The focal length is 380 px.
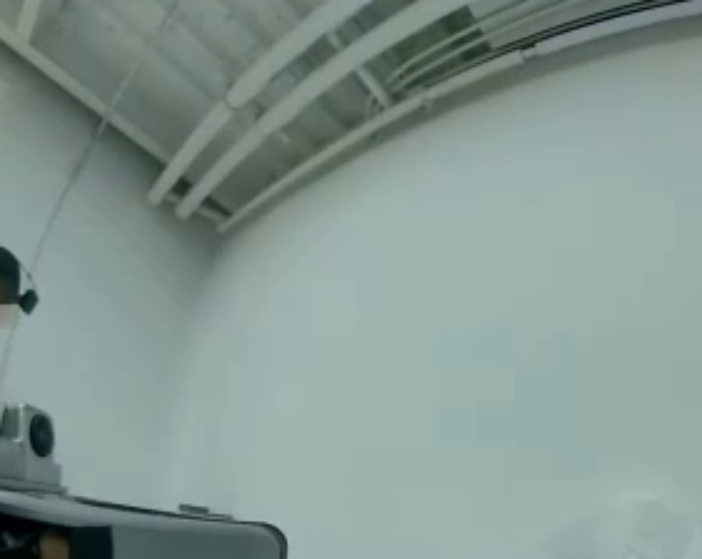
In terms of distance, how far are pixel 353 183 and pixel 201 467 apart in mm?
1132

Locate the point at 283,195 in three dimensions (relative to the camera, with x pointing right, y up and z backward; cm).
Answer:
(-34.7, 42.1, -207.6)

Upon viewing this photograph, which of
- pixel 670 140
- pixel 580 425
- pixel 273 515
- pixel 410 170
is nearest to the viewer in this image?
pixel 580 425

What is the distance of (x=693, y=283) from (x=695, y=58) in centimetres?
81.1

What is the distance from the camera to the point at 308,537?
70.8 centimetres

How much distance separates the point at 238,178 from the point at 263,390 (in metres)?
1.426

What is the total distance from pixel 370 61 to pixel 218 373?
4.203 ft

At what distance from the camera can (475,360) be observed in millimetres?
642

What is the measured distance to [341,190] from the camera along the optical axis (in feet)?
5.121

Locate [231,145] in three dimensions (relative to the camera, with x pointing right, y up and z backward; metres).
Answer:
(-0.566, 0.611, -1.875)

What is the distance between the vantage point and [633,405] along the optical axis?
393mm

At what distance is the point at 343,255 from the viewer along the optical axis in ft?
4.043

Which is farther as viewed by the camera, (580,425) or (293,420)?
(293,420)

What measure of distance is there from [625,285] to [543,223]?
10.00 inches

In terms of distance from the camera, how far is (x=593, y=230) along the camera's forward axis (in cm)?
62.6

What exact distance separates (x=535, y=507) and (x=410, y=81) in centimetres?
150.6

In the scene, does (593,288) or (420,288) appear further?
(420,288)

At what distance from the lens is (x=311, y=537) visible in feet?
2.308

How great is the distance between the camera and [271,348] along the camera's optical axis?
1254mm

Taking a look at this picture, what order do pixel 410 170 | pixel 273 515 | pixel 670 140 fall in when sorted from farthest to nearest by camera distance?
1. pixel 410 170
2. pixel 273 515
3. pixel 670 140

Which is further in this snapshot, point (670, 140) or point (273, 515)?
point (273, 515)

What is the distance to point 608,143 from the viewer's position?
2.437ft

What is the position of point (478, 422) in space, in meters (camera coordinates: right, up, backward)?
(0.196, -0.233, -0.563)
